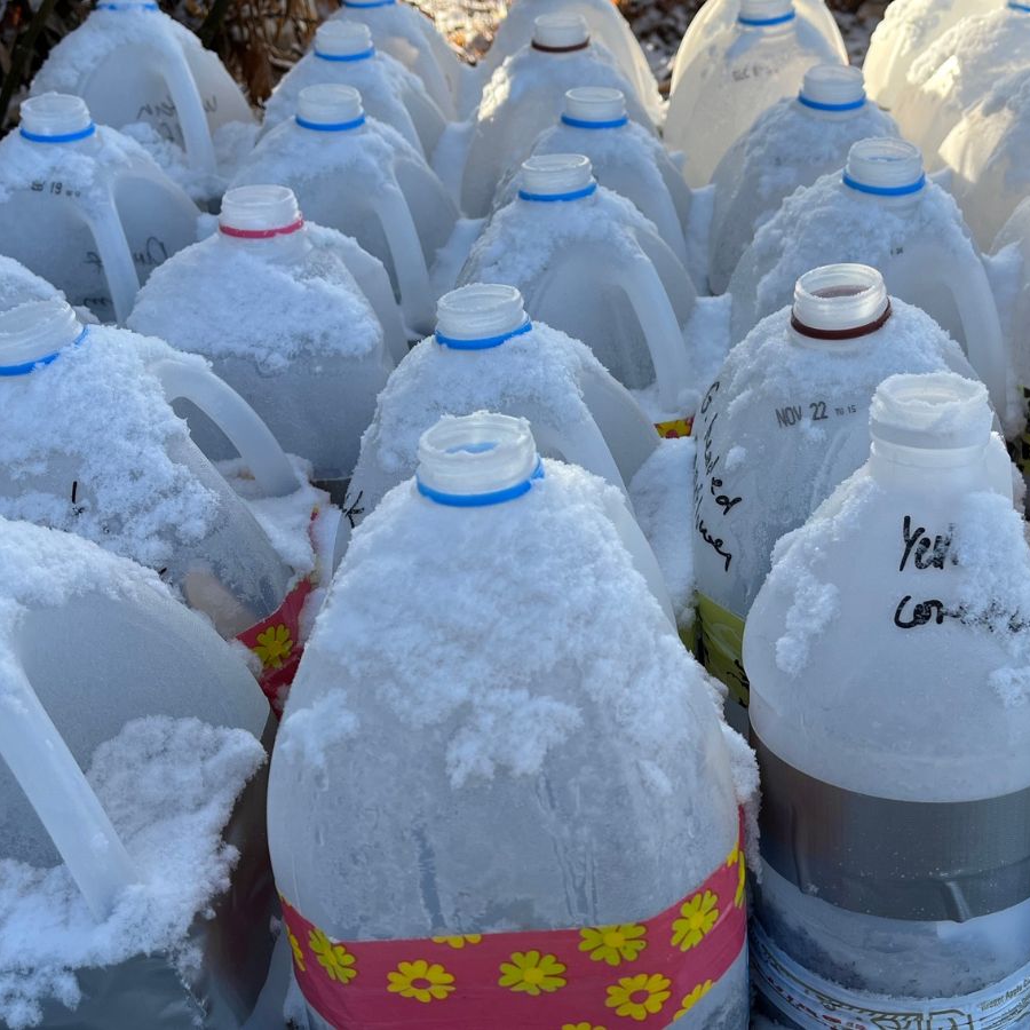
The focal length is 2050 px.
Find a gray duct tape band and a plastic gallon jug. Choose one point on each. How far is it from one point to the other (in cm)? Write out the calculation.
Gray duct tape band: at (911, 844), depth ≈ 69.7 cm
Plastic gallon jug: at (913, 735), depth ≈ 67.5 cm
Offset across the image ≈ 3.9 cm
Depth offset = 69.7 - 67.5 = 2.2 cm
Total distance = √(offset across the image² + depth offset²) = √(3.9² + 2.2²) = 4.5 cm
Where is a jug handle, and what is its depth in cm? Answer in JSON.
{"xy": [58, 794], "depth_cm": 65.1}
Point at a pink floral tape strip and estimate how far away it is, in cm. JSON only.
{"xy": [530, 969], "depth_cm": 66.9}
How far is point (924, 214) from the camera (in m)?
0.92
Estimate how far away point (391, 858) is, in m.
0.65
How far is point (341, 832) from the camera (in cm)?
65.4
